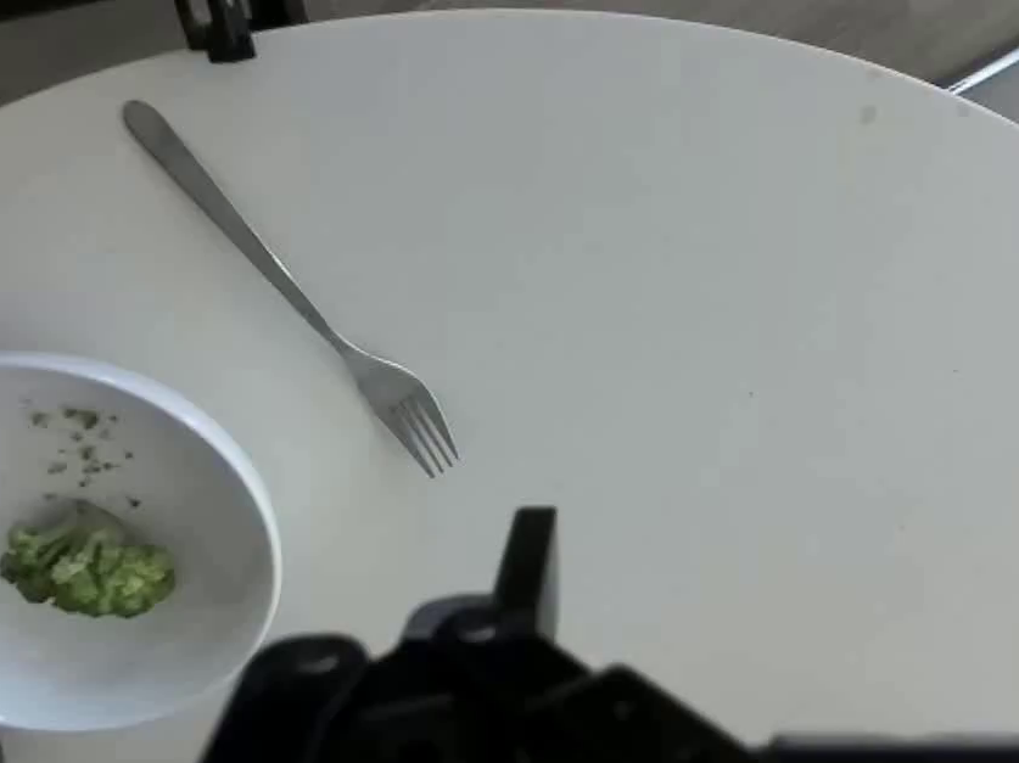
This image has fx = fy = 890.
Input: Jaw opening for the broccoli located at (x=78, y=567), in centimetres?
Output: I'd estimate 4.8 centimetres.
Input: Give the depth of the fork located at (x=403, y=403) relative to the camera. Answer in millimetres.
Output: About 417 millimetres.
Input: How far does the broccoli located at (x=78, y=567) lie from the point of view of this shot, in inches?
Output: Around 15.3 inches.
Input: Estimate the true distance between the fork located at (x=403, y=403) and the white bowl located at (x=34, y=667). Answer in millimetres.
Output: About 213 millimetres.
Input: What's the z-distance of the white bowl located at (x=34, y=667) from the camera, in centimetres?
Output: It's about 41.9 centimetres away.
